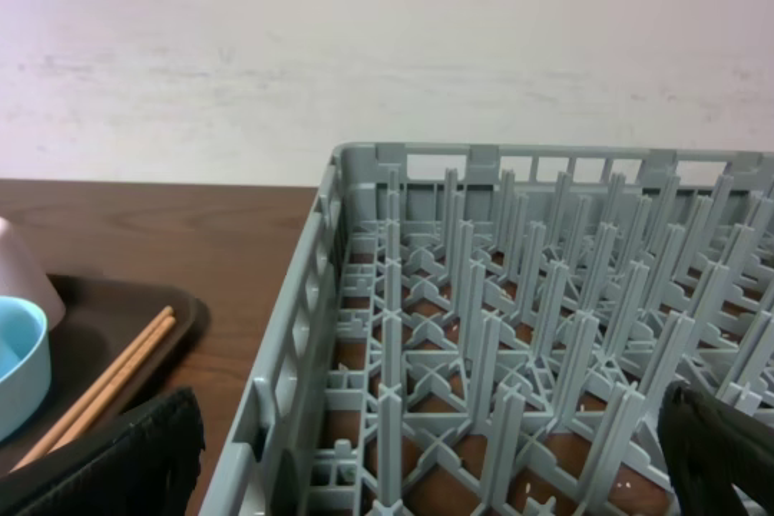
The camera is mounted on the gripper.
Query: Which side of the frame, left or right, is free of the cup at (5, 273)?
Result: Right
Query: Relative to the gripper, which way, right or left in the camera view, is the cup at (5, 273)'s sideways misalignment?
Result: Left
